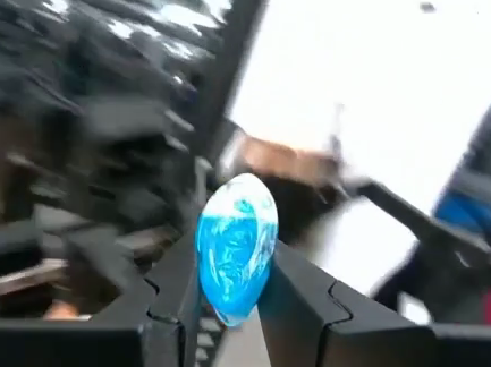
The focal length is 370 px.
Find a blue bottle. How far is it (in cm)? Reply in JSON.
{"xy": [237, 230], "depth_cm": 8.7}
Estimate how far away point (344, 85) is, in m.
3.174
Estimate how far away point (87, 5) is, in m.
3.190
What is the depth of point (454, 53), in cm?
299.0
